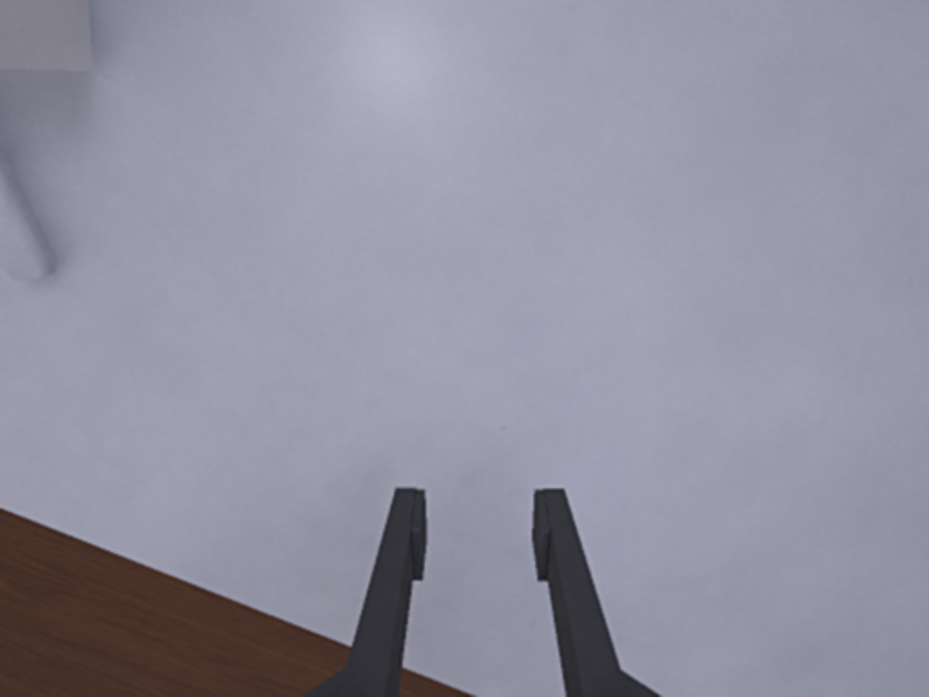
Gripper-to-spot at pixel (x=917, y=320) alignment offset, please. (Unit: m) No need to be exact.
0.14 right and 0.03 up
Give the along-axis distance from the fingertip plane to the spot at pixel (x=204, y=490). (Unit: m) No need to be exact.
0.06
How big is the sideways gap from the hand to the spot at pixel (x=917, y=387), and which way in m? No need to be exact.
0.15 right
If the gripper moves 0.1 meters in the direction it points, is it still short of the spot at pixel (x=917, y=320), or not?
no
